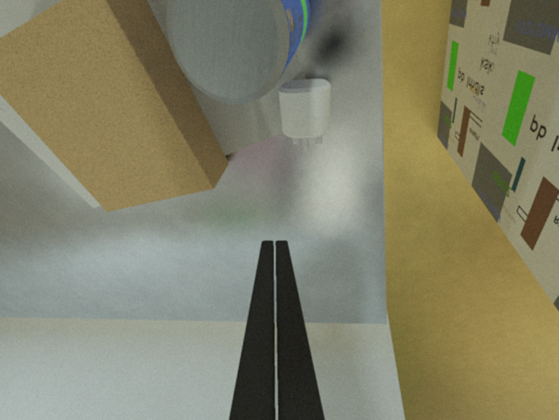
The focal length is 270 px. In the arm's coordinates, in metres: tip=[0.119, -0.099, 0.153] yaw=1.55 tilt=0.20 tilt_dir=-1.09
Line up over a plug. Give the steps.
Plug: at (305, 110)
Going straight down, the gripper lands at: (301, 127)
Error right in the picture ~ 0.003 m
Error up in the picture ~ 0.015 m
Picture right, in the arm's axes = (cos(yaw), sin(yaw)) = (cos(1.55), sin(1.55)) = (0.021, 1.000)
Picture up, in the arm's axes = (-sin(yaw), cos(yaw)) = (-1.000, 0.021)
Move = error right * picture right + error up * picture up = 0.003 * (0.021, 1.000) + 0.015 * (-1.000, 0.021) = (-0.015, 0.003) m
New position = tip + move = (0.119, -0.099) + (-0.015, 0.003) = (0.104, -0.096) m
Distance to move = sqrt((-0.015)**2 + 0.003**2) = 0.015 m
Lined up before moving (within 0.02 m)? 0.015 < 0.02, so yes
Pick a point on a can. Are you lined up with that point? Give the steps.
Can: at (235, 43)
Going straight down, the gripper lands at: (301, 127)
Error right in the picture ~ -0.023 m
Error up in the picture ~ 0.076 m
Picture right, in the arm's axes = (cos(yaw), sin(yaw)) = (cos(1.55), sin(1.55)) = (0.021, 1.000)
Picture up, in the arm's axes = (-sin(yaw), cos(yaw)) = (-1.000, 0.021)
Move = error right * picture right + error up * picture up = -0.023 * (0.021, 1.000) + 0.076 * (-1.000, 0.021) = (-0.076, -0.021) m
New position = tip + move = (0.119, -0.099) + (-0.076, -0.021) = (0.043, -0.120) m
Distance to move = sqrt((-0.076)**2 + (-0.021)**2) = 0.079 m
Lined up (within 0.02 m)? 0.079 >= 0.02, so no
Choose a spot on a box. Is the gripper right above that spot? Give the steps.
Box: at (110, 102)
Going straight down, the gripper lands at: (301, 127)
Error right in the picture ~ -0.160 m
Error up in the picture ~ 0.020 m
Picture right, in the arm's axes = (cos(yaw), sin(yaw)) = (cos(1.55), sin(1.55)) = (0.021, 1.000)
Picture up, in the arm's axes = (-sin(yaw), cos(yaw)) = (-1.000, 0.021)
Move = error right * picture right + error up * picture up = -0.160 * (0.021, 1.000) + 0.020 * (-1.000, 0.021) = (-0.023, -0.160) m
New position = tip + move = (0.119, -0.099) + (-0.023, -0.160) = (0.096, -0.259) m
Distance to move = sqrt((-0.023)**2 + (-0.160)**2) = 0.162 m
Lined up (within 0.02 m)? 0.162 >= 0.02, so no
